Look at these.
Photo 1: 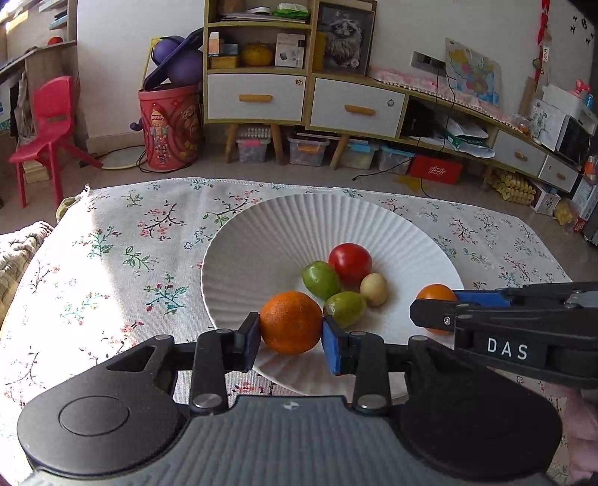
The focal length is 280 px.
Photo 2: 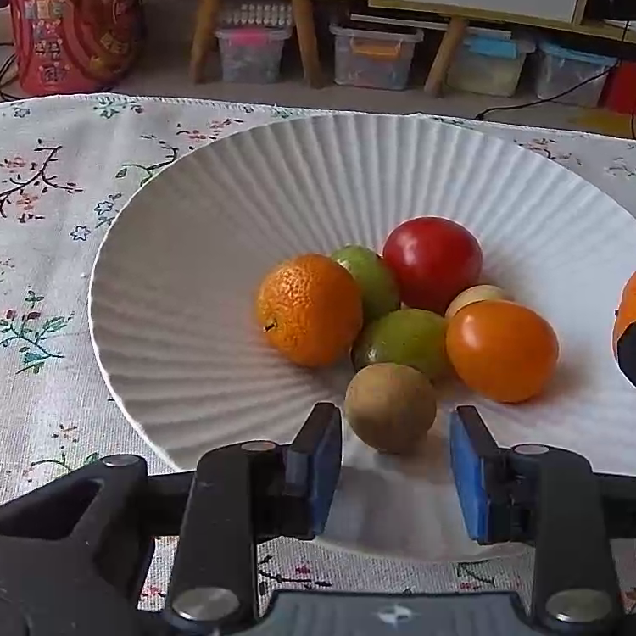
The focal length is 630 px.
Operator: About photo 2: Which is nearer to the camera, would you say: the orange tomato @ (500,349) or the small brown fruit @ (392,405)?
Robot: The small brown fruit, by the look of it.
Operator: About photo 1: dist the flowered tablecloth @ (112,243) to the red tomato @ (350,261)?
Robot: approx 234 millimetres
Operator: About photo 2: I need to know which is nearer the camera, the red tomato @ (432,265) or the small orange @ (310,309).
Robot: The small orange, it seems.
